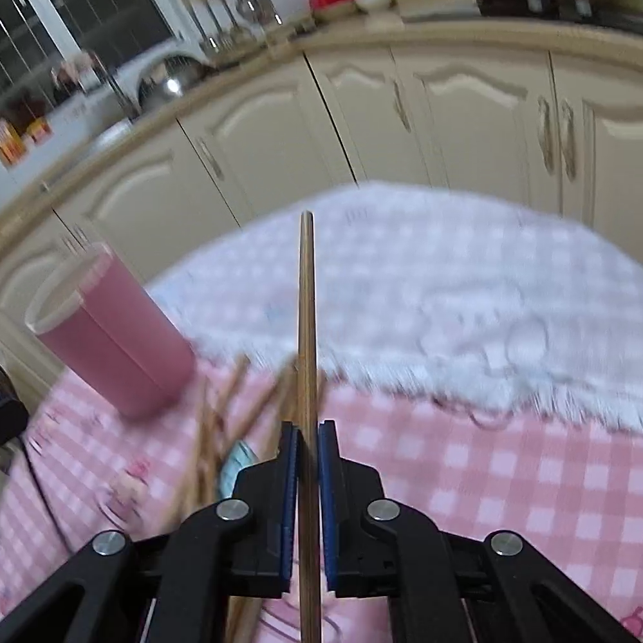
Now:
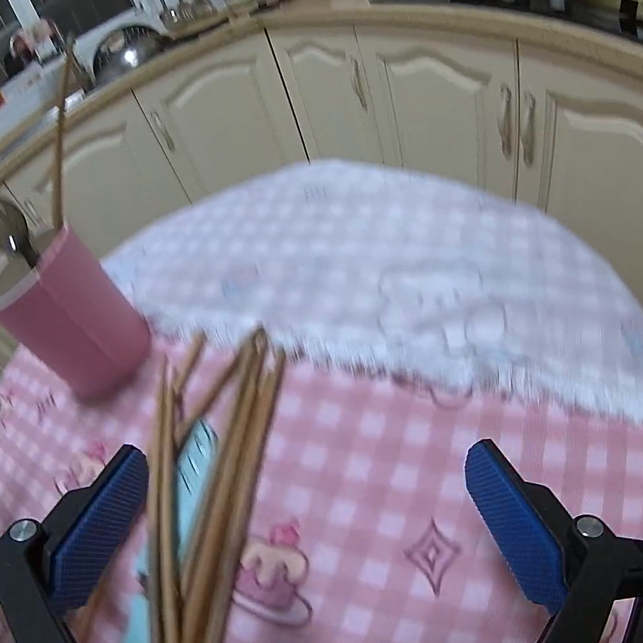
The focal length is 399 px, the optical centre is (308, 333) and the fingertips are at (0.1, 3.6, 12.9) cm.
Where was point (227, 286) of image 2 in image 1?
[270, 310]
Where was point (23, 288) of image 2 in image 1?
[67, 311]
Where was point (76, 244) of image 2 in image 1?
[121, 270]
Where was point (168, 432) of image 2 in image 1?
[209, 453]
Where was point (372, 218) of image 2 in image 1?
[413, 238]
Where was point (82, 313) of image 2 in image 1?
[125, 336]
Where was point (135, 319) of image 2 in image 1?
[179, 343]
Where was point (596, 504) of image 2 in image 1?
[638, 528]
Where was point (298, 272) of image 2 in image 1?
[339, 295]
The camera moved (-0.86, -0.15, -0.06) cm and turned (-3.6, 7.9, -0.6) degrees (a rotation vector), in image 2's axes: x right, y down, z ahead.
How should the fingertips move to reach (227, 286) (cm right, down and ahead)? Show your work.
Match in image 1: (270, 310)
Lens distortion: too large to triangulate
Estimated depth ≈ 29.1 cm
Right of the camera = (x - centre x) × depth / focal length = (227 - 308) × 29.1 / 399 = -5.9 cm
Down from the camera = (y - centre y) × depth / focal length = (286 - 333) × 29.1 / 399 = -3.4 cm
Offset = (right, down, depth) - fingertips = (-5.9, -3.4, 29.1) - (0.1, 3.6, 12.9) = (-6.0, -7.0, 16.2) cm
If I closed now, would that point be between the fingertips? no
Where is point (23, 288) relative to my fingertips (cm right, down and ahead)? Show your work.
Match in image 1: (67, 311)
Lens distortion: too large to triangulate
Estimated depth ≈ 18.4 cm
Right of the camera ≈ -16.3 cm
Down from the camera ≈ -2.6 cm
Offset = (right, down, depth) - fingertips = (-16.3, -2.6, 18.4) - (0.1, 3.6, 12.9) = (-16.4, -6.2, 5.5) cm
If I closed now, would that point be between the fingertips? no
